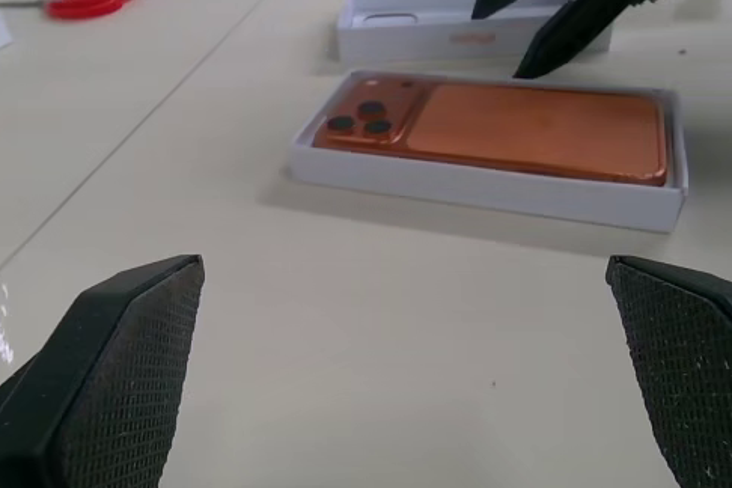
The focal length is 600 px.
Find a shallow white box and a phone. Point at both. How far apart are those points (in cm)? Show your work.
Shallow white box: pixel (603, 204), depth ≈ 25.1 cm
Phone: pixel (512, 128), depth ≈ 28.5 cm
Offset across the image ≈ 4.7 cm
Depth offset = 28.5 - 25.1 = 3.4 cm
Total distance = sqrt(offset across the image^2 + depth offset^2) = sqrt(4.7^2 + 3.4^2) = 5.8 cm
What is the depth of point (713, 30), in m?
0.404
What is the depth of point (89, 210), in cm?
30.3
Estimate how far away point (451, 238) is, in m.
0.259
